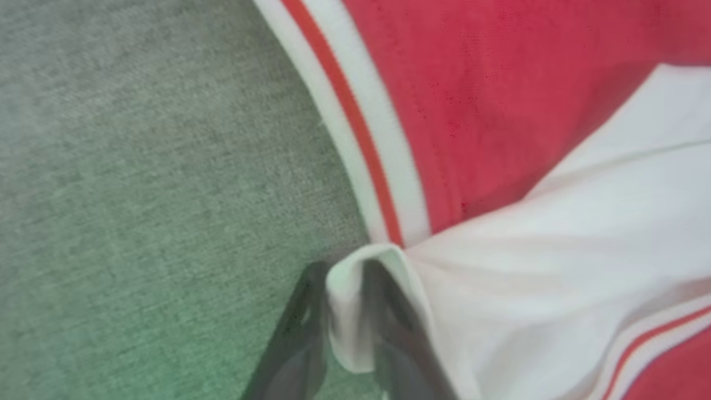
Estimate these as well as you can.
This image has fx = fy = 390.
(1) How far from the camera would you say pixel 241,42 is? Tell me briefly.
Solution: Pixel 241,42 sits about 95 millimetres away.
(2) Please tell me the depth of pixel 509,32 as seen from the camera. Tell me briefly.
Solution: It's about 96 millimetres away.
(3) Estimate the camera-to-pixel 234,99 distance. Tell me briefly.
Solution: About 95 millimetres.
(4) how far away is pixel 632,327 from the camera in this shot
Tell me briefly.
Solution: I'd say 105 millimetres.
